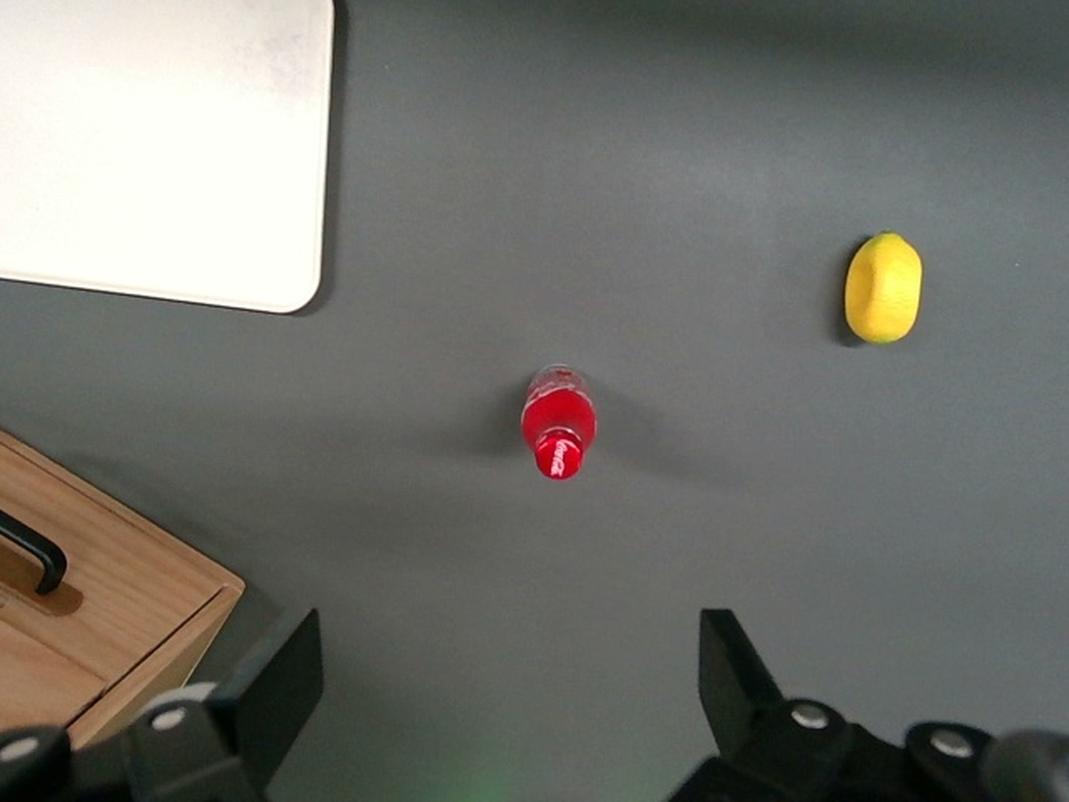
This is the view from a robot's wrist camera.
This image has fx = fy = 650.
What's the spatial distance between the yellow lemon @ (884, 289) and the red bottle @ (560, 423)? About 0.281 meters
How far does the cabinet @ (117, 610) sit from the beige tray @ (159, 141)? About 0.374 meters
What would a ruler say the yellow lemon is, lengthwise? About 0.085 meters
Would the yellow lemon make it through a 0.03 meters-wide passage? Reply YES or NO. NO
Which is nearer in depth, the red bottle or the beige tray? The red bottle
